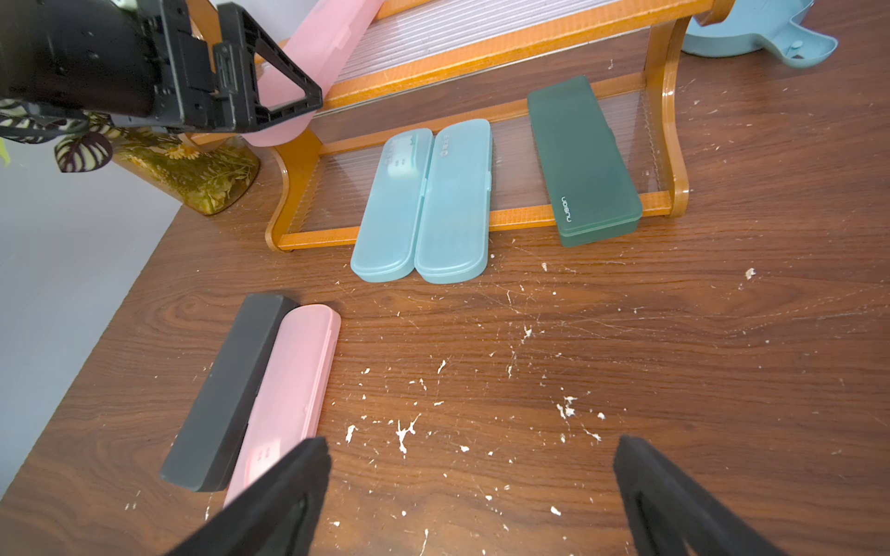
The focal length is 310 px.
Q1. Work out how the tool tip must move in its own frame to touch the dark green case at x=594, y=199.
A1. right 0.122 metres, up 0.022 metres, forward 0.221 metres

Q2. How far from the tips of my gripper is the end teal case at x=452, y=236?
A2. 0.248 metres

